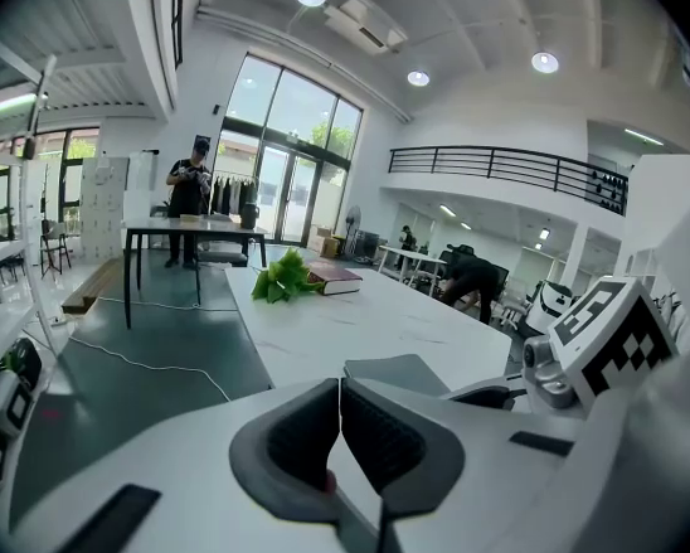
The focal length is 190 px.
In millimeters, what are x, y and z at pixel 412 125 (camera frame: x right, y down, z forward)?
(2083, -4630, 4866)

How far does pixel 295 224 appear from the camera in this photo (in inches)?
188.70

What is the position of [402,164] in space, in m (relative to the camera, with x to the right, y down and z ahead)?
(1.722, -3.355, 5.189)

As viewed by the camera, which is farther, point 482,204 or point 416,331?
point 482,204

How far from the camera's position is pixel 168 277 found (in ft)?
6.029

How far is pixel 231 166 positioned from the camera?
334.4cm

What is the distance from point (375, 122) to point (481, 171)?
10.501 feet

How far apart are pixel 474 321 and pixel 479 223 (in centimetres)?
569.7

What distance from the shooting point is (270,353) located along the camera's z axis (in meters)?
0.271

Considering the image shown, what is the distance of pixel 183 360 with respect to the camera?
938mm

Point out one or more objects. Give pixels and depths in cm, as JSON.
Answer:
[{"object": "notebook", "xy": [397, 373], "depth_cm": 28.5}]

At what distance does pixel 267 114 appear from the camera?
331.6 centimetres

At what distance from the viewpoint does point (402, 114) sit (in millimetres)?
4689

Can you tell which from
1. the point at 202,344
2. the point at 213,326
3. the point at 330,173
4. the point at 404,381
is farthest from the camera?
the point at 330,173

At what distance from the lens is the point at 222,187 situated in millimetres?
3176

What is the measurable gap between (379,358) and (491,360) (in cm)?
29.9

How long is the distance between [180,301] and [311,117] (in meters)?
4.898

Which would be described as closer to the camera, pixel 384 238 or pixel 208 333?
pixel 208 333
